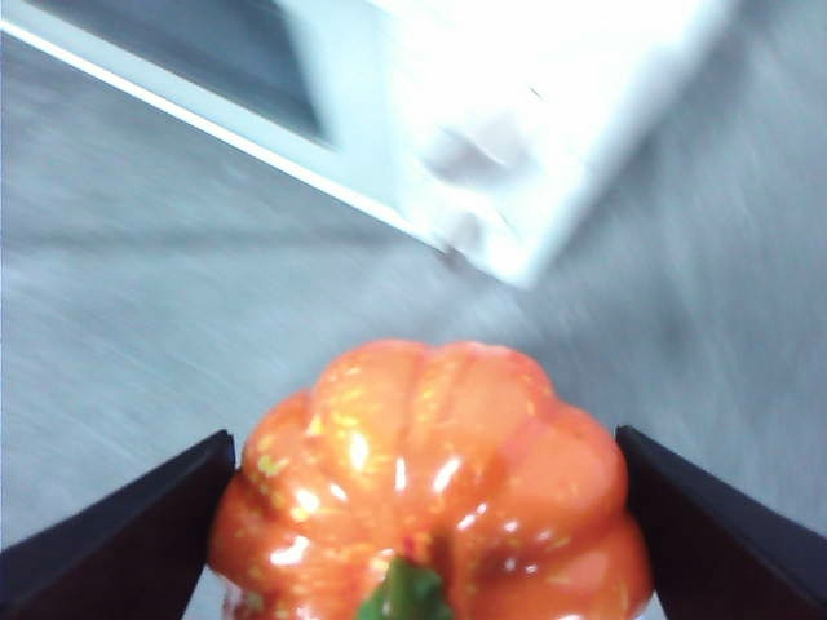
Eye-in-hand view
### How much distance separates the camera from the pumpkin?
83 millimetres

